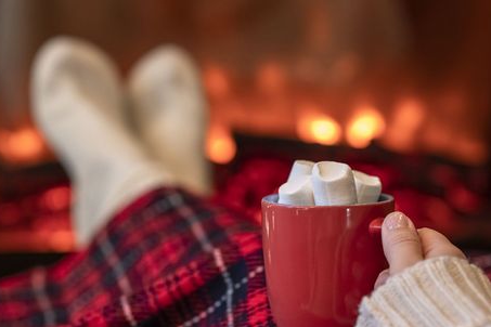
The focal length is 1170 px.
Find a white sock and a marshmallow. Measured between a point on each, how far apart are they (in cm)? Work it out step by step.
White sock: at (90, 131), depth ≈ 135.6 cm
Marshmallow: at (333, 184), depth ≈ 68.4 cm
Gap across the image ≈ 22.5 cm
Depth gap = 135.6 − 68.4 = 67.2 cm
Total distance = √(gap across the image² + depth gap²) = √(22.5² + 67.2²) = 70.9 cm
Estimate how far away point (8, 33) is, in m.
1.607
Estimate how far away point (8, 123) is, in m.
1.639
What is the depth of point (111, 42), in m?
1.656
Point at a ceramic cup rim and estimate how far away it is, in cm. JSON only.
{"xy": [274, 203], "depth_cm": 70.4}
